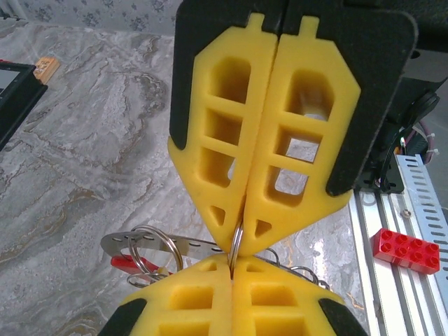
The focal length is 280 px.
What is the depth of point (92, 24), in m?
0.667
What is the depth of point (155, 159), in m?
0.397
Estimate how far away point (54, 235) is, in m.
0.326
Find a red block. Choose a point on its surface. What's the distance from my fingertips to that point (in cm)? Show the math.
Where the fingertips would meet: pixel (231, 271), depth ~ 9.3 cm
Red block: pixel (407, 251), depth ~ 31.3 cm
Forward = object depth - fingertip depth = 31.3 - 9.3 = 22.0 cm
Right of the fingertips ~ 20.6 cm
Down from the fingertips ~ 6.1 cm
Straight-line distance = sqrt(forward**2 + right**2 + down**2) = sqrt(22.0**2 + 20.6**2 + 6.1**2) = 30.8 cm
